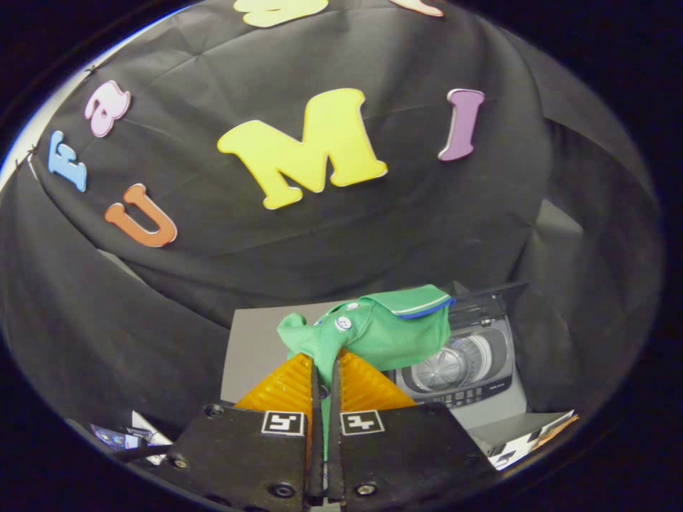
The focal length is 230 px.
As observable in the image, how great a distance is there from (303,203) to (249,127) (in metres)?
0.299

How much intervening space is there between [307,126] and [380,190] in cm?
29.5

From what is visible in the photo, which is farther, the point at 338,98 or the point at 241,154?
the point at 241,154

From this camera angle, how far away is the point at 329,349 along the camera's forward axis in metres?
0.123

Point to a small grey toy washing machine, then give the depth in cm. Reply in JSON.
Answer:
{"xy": [491, 370], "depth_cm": 50.6}

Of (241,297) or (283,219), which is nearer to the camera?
(283,219)

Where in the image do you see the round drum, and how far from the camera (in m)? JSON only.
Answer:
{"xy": [453, 363], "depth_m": 0.566}

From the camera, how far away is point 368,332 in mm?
131

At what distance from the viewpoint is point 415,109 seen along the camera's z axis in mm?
404

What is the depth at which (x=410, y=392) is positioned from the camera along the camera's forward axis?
1.755ft

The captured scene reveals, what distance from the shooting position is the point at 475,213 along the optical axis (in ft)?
2.402

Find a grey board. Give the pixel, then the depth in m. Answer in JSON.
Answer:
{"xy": [254, 348], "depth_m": 0.494}

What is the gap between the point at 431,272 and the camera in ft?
3.401

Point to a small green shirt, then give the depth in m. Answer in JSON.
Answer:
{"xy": [375, 331], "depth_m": 0.131}

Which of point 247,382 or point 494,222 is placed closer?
point 247,382

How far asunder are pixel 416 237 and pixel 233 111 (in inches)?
29.73

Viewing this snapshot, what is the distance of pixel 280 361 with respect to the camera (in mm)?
459

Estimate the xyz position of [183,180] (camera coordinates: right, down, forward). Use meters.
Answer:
(-0.441, -0.248, 0.500)

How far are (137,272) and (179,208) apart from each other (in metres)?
0.618

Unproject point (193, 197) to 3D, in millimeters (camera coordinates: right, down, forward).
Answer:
(-437, -204, 556)

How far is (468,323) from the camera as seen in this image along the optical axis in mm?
590
